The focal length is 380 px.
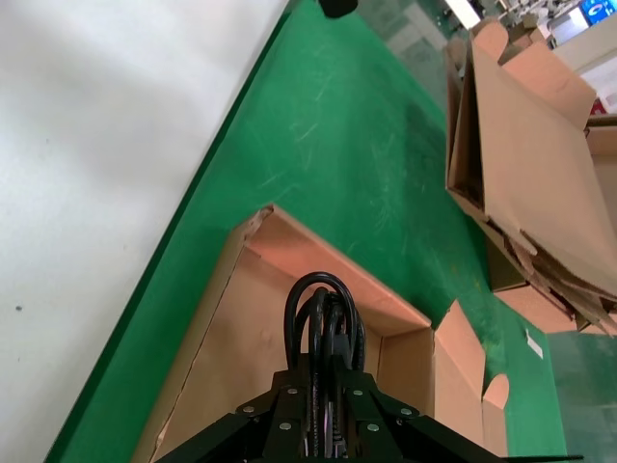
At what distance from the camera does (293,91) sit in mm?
390

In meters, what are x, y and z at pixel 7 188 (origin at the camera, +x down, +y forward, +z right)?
(-0.027, 0.223, -0.181)

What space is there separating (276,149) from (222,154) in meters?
0.057

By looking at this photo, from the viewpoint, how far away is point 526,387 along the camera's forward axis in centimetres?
49.5

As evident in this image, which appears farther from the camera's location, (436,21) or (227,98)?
(436,21)

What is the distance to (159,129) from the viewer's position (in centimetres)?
30.7

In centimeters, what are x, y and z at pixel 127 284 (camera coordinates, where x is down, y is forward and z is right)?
(3.3, 24.6, -12.0)

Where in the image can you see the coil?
(325,313)

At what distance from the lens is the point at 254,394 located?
24.9cm

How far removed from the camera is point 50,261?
22.3cm

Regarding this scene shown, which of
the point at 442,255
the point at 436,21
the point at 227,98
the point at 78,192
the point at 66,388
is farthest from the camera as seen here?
the point at 436,21

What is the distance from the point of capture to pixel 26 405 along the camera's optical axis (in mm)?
192

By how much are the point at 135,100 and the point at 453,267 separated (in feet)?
1.302

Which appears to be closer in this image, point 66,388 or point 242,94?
point 66,388

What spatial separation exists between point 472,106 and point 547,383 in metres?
0.408

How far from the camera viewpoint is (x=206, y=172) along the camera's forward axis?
0.293 metres

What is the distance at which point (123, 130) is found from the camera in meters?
0.287

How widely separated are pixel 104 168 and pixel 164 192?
4.3 centimetres
